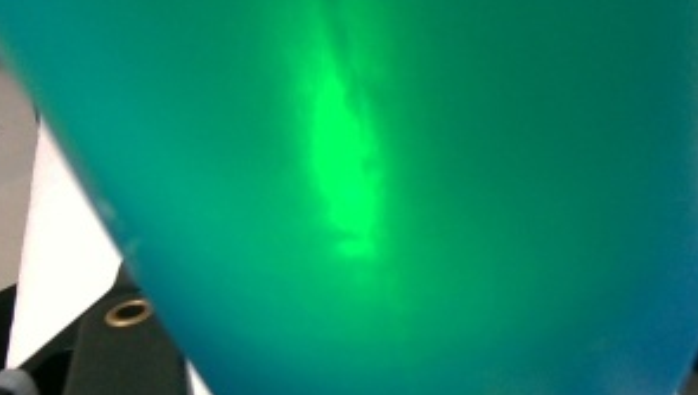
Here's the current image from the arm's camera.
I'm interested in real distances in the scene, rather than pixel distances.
point-to-point distance the point at (157, 393)–the point at (24, 275): 0.172m.
range the point at (15, 270) to the point at (1, 393): 1.273m.
dist the point at (57, 214) to the point at (41, 292): 0.038m.
the point at (157, 393) depth estimate: 0.060m.
lens-to-point at (24, 275) distance: 0.201m.
